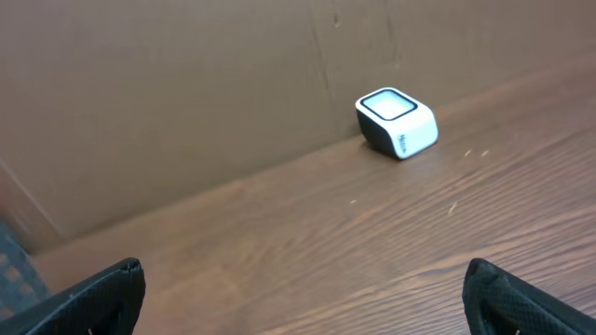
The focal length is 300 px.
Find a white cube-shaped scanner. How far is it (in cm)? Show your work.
Position in the image: (396, 120)
Edges: (365, 137), (427, 106)
Apparent size = √((427 - 365)² + (137 - 106)²) = 69 px
True size ≈ 11.5 cm
Depth = focal length · true size / apparent size = 300 · 11.5 / 69 = 50.0 cm
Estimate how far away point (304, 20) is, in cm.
55.2
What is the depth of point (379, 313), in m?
0.278
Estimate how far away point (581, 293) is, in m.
0.239
